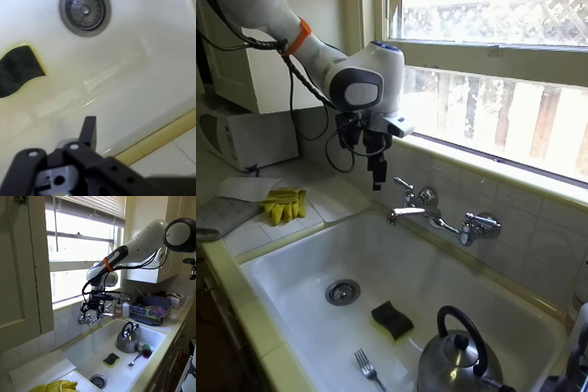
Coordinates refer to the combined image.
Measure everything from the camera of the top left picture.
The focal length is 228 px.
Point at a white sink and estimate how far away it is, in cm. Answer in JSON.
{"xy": [177, 51], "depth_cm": 46.0}
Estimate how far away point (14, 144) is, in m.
0.532
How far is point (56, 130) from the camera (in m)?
0.538
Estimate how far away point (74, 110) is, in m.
0.540
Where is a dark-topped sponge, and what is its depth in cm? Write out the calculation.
Pixel: (11, 71)
Opposite edges: (3, 56), (20, 87)
Apparent size = √((20 − 3)² + (87 − 56)²) = 35 px
Actual size ≈ 7.0 cm
Distance from the camera = focal length × actual size / apparent size = 228 × 7.0 / 35 = 45.6 cm
